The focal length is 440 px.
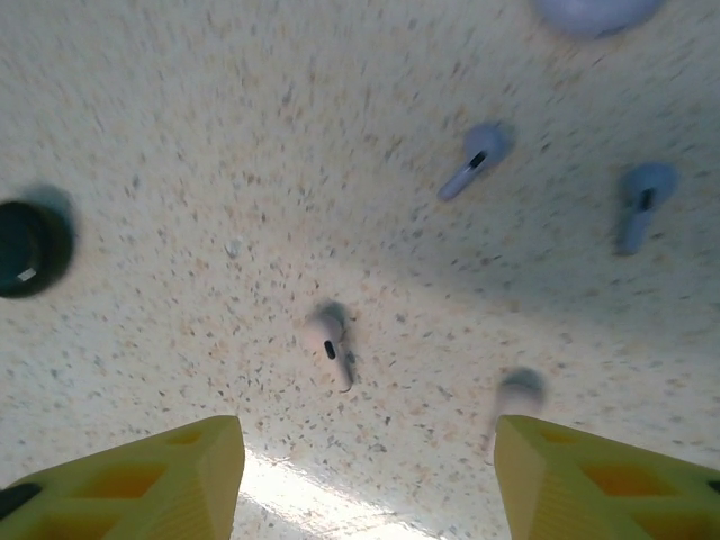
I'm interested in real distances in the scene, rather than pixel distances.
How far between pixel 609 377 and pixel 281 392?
131mm

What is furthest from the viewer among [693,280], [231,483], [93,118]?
[93,118]

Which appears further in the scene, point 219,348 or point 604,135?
point 219,348

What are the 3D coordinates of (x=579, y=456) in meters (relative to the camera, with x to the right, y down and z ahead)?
(0.035, 0.030, 0.071)

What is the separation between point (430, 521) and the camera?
0.175 m

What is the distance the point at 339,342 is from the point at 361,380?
0.020 m

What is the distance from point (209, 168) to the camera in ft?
0.673

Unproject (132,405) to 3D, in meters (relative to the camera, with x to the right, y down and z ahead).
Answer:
(-0.110, 0.063, 0.209)

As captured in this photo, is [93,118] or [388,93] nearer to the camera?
[388,93]

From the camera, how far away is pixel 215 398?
19.9 cm

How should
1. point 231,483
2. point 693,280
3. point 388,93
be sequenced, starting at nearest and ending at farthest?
point 231,483
point 693,280
point 388,93

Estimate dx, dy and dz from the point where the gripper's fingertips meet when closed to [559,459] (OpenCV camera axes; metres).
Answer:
(0.030, -0.005, -0.024)

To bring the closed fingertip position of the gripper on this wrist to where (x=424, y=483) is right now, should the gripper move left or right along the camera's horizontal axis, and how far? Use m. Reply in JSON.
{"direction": "right", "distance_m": 0.024}

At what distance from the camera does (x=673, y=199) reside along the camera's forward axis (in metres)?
0.160

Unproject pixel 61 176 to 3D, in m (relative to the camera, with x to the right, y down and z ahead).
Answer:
(-0.155, -0.051, 0.225)

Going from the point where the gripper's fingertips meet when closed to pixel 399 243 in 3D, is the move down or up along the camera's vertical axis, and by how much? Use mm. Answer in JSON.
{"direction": "up", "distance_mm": 47}

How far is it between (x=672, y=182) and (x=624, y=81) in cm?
4.4

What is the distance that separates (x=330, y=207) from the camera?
0.626 feet

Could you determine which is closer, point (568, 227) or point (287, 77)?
point (568, 227)

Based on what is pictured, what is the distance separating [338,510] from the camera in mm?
184

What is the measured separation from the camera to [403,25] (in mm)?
187

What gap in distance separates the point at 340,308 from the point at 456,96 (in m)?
0.100

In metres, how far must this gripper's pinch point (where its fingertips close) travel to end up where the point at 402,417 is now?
0.091

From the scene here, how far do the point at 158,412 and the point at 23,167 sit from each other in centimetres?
15.0

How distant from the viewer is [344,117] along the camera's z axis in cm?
19.1

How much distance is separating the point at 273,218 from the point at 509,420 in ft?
0.461

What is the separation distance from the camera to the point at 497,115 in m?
0.176
